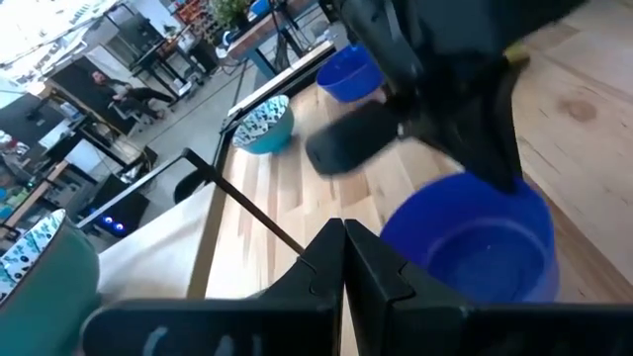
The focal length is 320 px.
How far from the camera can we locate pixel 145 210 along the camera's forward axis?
131.48 inches

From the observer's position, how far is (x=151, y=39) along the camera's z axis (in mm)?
4494

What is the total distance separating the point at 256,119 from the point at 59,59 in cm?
497.1

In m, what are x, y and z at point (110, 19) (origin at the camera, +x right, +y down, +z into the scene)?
(-2.821, -2.185, 4.280)

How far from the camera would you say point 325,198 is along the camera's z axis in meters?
0.399

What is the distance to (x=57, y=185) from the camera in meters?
3.299

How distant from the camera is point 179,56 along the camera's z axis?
4.702m

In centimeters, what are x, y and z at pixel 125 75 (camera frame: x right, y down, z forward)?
(-265.2, -144.0, 434.1)

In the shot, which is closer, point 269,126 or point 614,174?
point 614,174

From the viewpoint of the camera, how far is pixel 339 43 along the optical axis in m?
0.678

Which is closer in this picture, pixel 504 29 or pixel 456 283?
pixel 504 29

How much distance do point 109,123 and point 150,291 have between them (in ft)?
15.148

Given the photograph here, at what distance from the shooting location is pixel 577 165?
0.804 feet

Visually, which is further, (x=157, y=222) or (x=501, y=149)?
(x=157, y=222)

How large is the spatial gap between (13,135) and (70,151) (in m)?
0.475

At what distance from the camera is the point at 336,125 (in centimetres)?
17.2

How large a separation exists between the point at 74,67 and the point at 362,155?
500.1 centimetres
